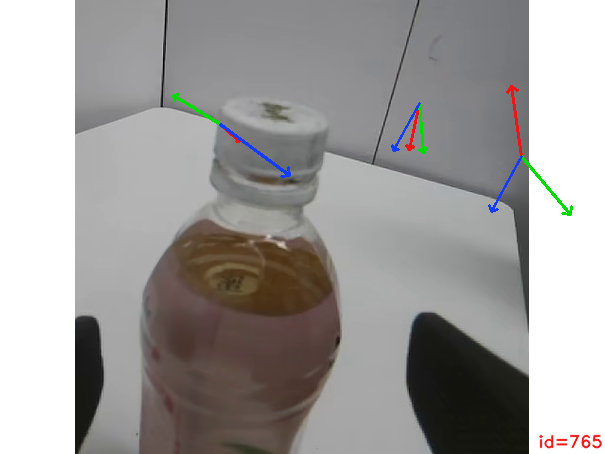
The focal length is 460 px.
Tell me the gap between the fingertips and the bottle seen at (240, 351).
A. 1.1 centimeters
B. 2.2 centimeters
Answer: A.
